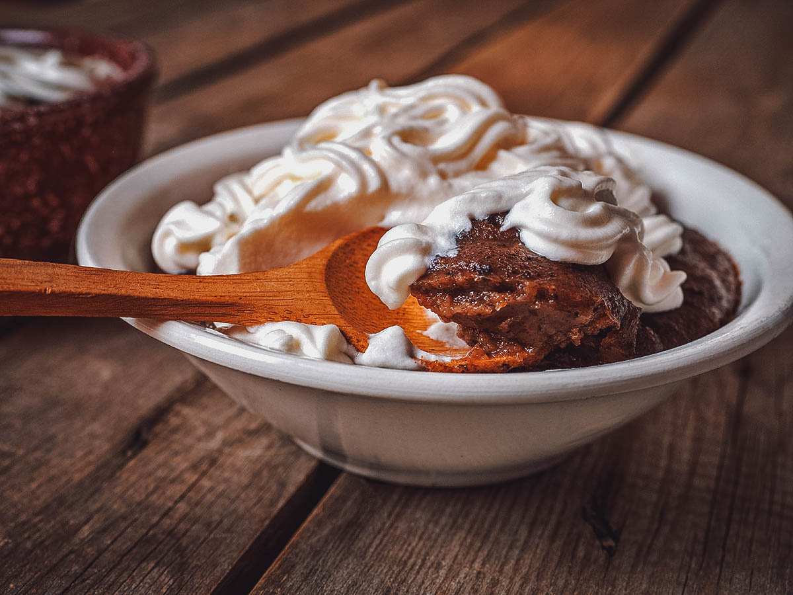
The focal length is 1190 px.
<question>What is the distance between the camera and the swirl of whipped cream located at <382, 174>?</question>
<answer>It's 26.1 cm away.</answer>
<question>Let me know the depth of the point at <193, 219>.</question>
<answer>Approximately 27.5 cm.</answer>
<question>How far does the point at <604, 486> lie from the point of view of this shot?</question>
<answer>About 26.0 cm from the camera.</answer>
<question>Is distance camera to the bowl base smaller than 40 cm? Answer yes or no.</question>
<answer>Yes.</answer>
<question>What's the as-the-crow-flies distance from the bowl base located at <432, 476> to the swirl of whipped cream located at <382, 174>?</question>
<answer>Straight line: 6.6 cm.</answer>
